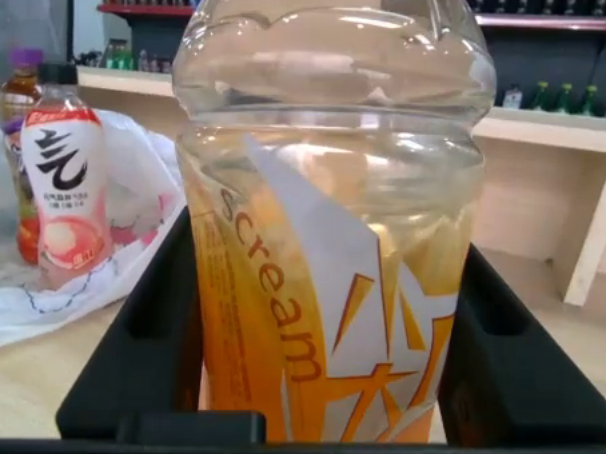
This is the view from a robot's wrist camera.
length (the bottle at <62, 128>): 184 mm
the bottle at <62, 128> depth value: 362 mm
